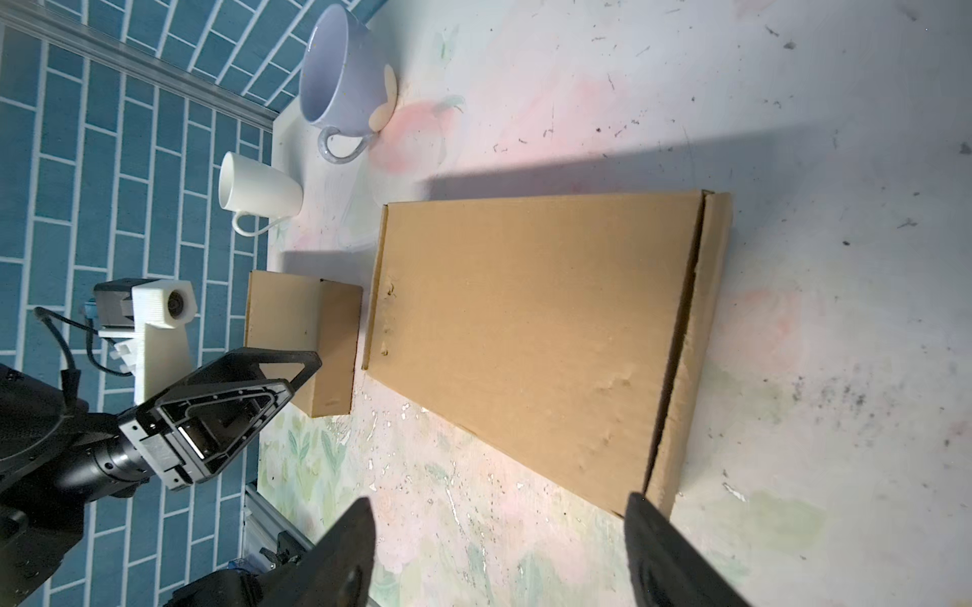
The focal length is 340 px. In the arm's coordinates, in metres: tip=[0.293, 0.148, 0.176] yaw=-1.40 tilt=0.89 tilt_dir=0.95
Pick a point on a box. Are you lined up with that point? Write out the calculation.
Box: pixel (525, 325)
Spot straight below the gripper: (629, 441)
Offset right in the image: about -0.063 m
Offset up in the image: about 0.061 m
Image right, in the arm's axes = (cos(yaw), sin(yaw)) = (cos(-1.40), sin(-1.40)) = (0.170, -0.985)
Image up, in the arm's axes = (-sin(yaw), cos(yaw)) = (0.985, 0.170)
Move = offset right * image right + offset up * image up = -0.063 * (0.170, -0.985) + 0.061 * (0.985, 0.170) = (0.049, 0.072) m
Goal = tip + move = (0.293, 0.148) + (0.049, 0.072) = (0.342, 0.220) m
Length of the move = sqrt(0.049^2 + 0.072^2) = 0.087 m
Lined up (within 0.02 m)? 0.087 >= 0.02, so no
